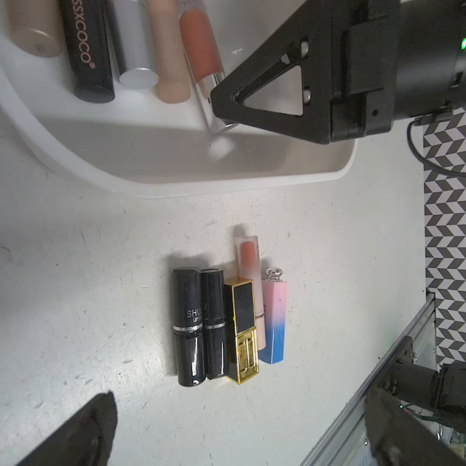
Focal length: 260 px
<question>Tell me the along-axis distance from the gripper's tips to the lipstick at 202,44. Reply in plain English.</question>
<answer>The fingertips would come level with the lipstick at 202,44 after a forward move of 150 mm.</answer>
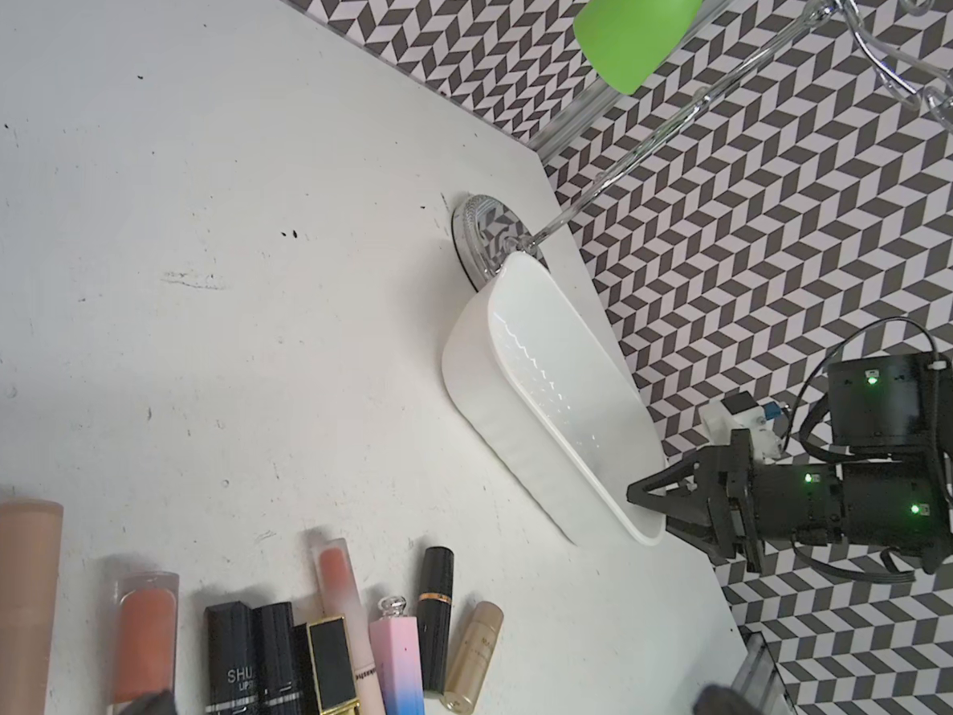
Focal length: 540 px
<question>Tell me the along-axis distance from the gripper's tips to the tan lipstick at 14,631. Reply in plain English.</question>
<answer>The fingertips would come level with the tan lipstick at 14,631 after a forward move of 70 mm.</answer>
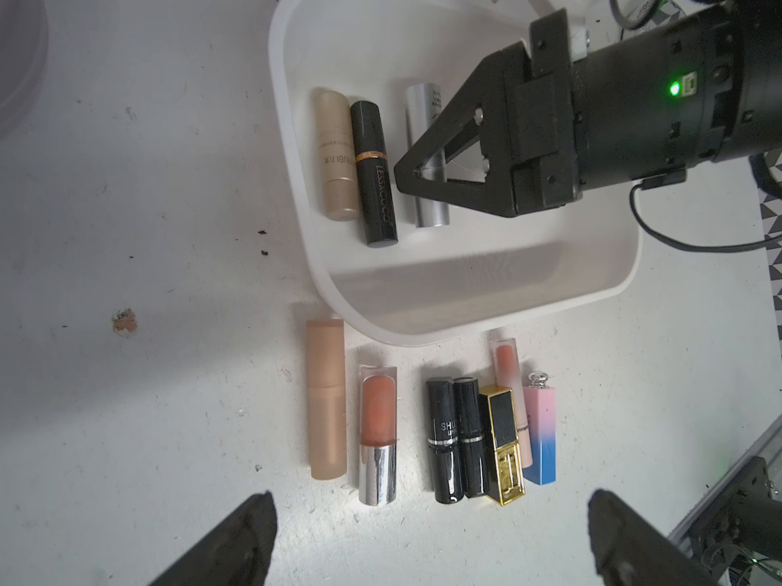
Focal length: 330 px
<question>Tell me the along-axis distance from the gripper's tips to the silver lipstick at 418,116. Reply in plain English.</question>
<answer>The fingertips would come level with the silver lipstick at 418,116 after a forward move of 190 mm.</answer>
